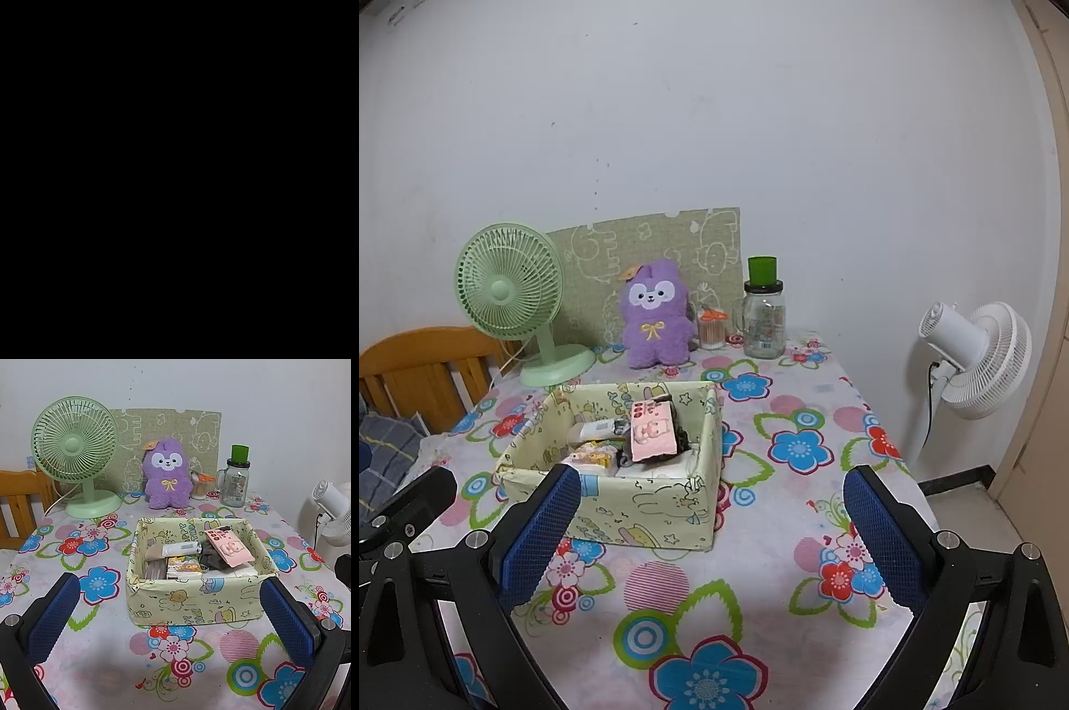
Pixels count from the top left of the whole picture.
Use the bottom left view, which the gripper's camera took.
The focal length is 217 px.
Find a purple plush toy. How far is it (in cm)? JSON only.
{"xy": [167, 478], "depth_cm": 60.4}
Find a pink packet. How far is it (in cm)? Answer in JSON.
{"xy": [232, 547], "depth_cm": 29.8}
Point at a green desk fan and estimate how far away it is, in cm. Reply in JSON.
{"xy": [77, 453], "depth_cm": 44.4}
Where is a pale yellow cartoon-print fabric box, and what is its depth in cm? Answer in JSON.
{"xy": [195, 601], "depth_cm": 24.6}
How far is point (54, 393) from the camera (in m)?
0.554
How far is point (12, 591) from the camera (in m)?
0.303
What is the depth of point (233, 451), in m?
0.590
